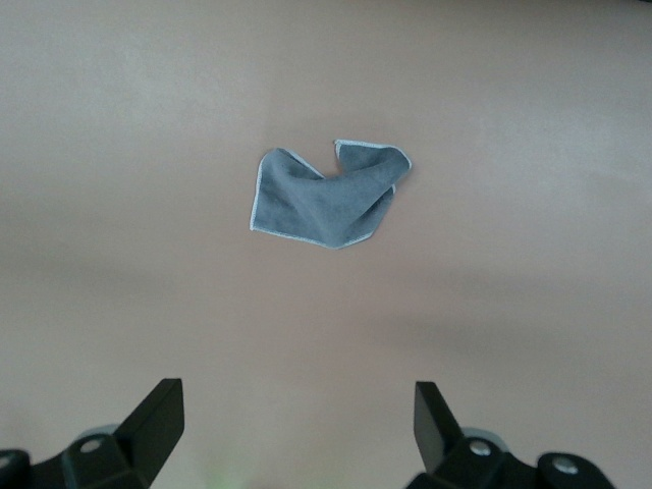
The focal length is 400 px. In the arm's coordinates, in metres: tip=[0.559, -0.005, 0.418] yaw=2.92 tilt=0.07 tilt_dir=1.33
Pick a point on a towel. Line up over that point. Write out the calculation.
Towel: at (326, 199)
Spot straight below the gripper: (318, 234)
Error right in the image ≈ 0.012 m
Error up in the image ≈ 0.055 m
Image right, in the arm's axes = (cos(yaw), sin(yaw)) = (cos(2.92), sin(2.92)) = (-0.976, 0.220)
Image up, in the arm's axes = (-sin(yaw), cos(yaw)) = (-0.220, -0.976)
Move = error right × image right + error up × image up = 0.012 × (-0.976, 0.220) + 0.055 × (-0.220, -0.976) = (-0.024, -0.051) m
New position = tip + move = (0.559, -0.005) + (-0.024, -0.051) = (0.535, -0.056) m
Length of the move = √((-0.024)² + (-0.051)²) = 0.056 m
Lined up already (within 0.02 m)? 0.056 ≥ 0.02, so no
